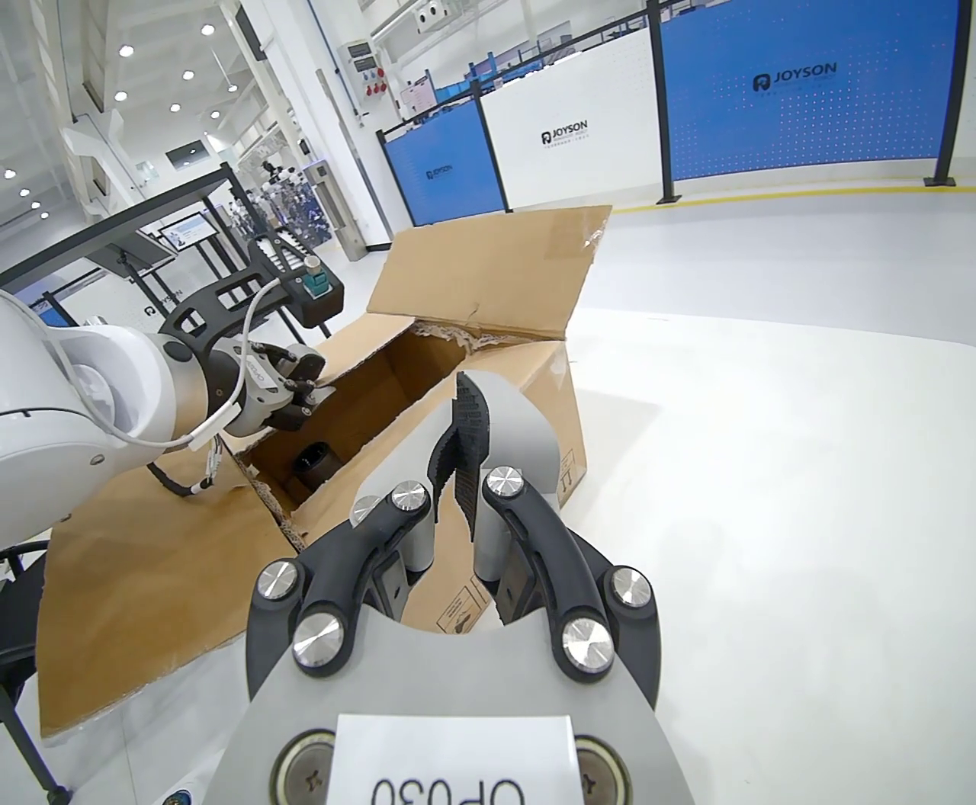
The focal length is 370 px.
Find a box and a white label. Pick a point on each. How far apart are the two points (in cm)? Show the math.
Box: pixel (486, 292), depth ≈ 35.5 cm
White label: pixel (387, 758), depth ≈ 4.6 cm
Offset in the image plane ≈ 15.2 cm
Depth offset = 35.5 - 4.6 = 30.9 cm
Distance = sqrt(offset in the image plane^2 + depth offset^2) = sqrt(15.2^2 + 30.9^2) = 34.4 cm
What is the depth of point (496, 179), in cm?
329.4
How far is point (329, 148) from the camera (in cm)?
387.4
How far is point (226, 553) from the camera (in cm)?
20.1
